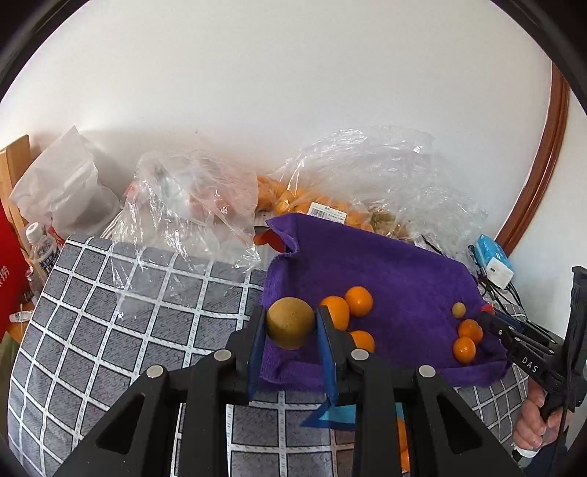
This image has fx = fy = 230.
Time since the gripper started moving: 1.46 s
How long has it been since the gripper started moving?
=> It has been 1.46 s since the gripper started moving.
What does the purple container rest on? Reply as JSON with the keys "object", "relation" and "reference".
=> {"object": "purple container", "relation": "on", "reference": "checked cloth"}
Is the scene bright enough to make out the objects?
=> Yes, the scene is brightly lit and the objects are easy to see.
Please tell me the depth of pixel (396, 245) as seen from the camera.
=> 31.1 cm
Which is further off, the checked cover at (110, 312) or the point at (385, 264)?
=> The point at (385, 264)
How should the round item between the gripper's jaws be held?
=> Gently, without squeezing hard.
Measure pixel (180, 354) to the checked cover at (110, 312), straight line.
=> 8.7 cm
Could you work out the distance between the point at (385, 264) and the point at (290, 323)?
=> 25.1 cm
